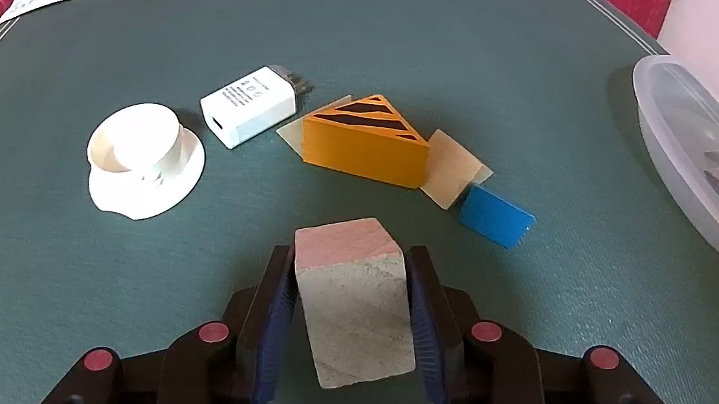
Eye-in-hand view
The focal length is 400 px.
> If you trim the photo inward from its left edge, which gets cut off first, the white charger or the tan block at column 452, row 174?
the white charger
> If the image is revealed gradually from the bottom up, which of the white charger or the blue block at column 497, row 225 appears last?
the white charger
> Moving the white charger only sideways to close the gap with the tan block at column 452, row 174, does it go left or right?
right
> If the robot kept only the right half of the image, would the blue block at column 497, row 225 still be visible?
yes
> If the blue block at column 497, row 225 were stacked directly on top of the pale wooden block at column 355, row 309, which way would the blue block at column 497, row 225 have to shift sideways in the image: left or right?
left
